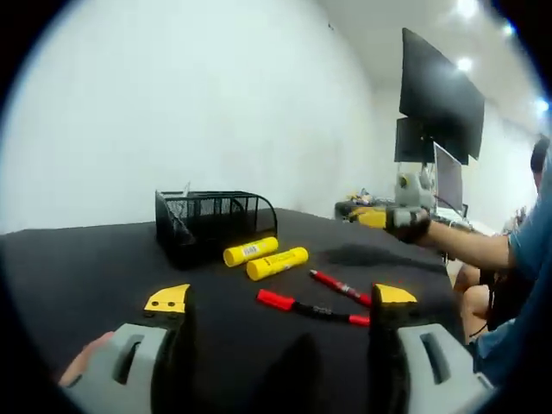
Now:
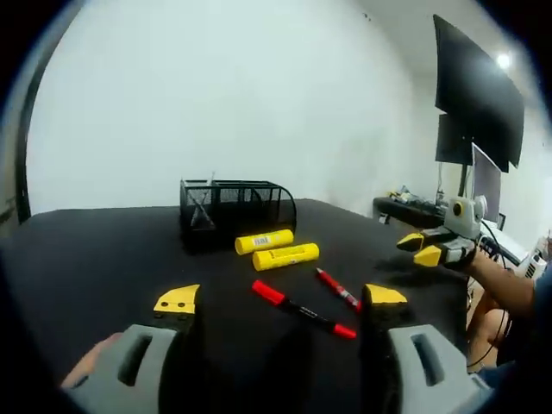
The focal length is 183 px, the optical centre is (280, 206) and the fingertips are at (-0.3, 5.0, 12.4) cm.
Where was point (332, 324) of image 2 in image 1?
[348, 317]
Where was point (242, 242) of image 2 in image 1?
[233, 253]
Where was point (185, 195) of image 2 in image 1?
[164, 207]
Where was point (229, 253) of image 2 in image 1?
[218, 265]
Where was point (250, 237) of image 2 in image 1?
[239, 247]
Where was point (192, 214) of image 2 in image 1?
[172, 228]
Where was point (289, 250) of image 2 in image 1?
[280, 256]
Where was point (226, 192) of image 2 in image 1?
[205, 203]
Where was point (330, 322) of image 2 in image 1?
[347, 315]
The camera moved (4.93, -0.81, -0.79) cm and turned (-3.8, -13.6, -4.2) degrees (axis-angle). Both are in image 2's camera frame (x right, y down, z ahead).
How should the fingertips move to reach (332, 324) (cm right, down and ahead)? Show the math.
In image 1: (348, 317)
Lens distortion: noticeable, but triangulation still works here
Without the rotation = (348, 317) rotated by (3.8, 13.6, 4.2) degrees = (390, 320)
Parallax in x = 390 − 332 = 58 px
Pixels from centre = 390 − 280 = 110 px
Depth = (focal length × move right − pixels from centre × move ahead) ÷ parallax = (183 × 4.93 − 110 × (-0.79)) ÷ 58 = (902.19 − (-86.9)) ÷ 58 = 989.09 ÷ 58 = 17.1 cm
Right of the camera ≈ 6.0 cm
Down from the camera ≈ 13.5 cm
From the fingertips = (right, down, depth) − fingertips = (6.0, 13.5, 17.1) − (-0.3, 5.0, 12.4) = (6.3, 8.5, 4.7) cm
Between the fingers? no
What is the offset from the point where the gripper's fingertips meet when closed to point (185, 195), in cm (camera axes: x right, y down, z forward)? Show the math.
In image 1: (164, 207)
Lens distortion: too large to triangulate
Estimated depth ≈ 29.8 cm
Right of the camera ≈ -17.2 cm
Down from the camera ≈ -2.0 cm
From the fingertips = (right, down, depth) − fingertips = (-17.2, -2.0, 29.8) − (-0.3, 5.0, 12.4) = (-16.9, -7.0, 17.4) cm
Between the fingers? no
